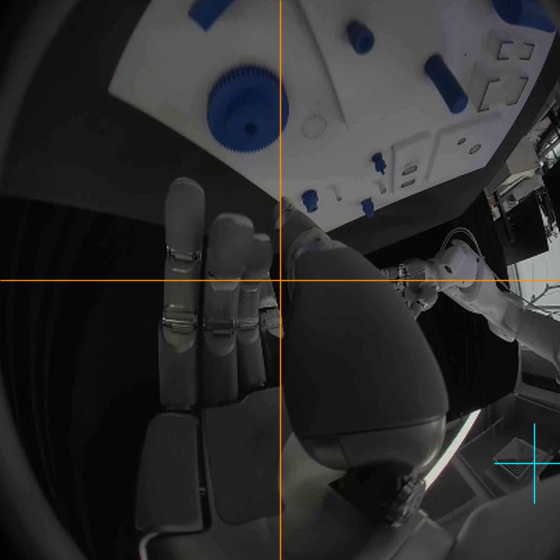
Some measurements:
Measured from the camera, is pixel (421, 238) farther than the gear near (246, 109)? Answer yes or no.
Yes.
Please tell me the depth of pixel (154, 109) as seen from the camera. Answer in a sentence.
From the viewpoint of this photo, pixel (154, 109) is 9.6 centimeters away.
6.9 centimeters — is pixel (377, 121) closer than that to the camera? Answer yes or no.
No.
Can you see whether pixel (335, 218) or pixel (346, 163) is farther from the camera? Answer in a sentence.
Of pixel (335, 218) and pixel (346, 163), the more distant from the viewpoint is pixel (335, 218).
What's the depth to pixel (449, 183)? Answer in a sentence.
The camera's distance to pixel (449, 183) comes out to 26.7 centimeters.
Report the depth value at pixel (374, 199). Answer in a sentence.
Relative to the camera, pixel (374, 199) sits at a depth of 29.6 centimeters.
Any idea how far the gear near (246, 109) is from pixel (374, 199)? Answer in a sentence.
Measured in 3D, the distance from the gear near (246, 109) to pixel (374, 199) is 27.4 centimeters.
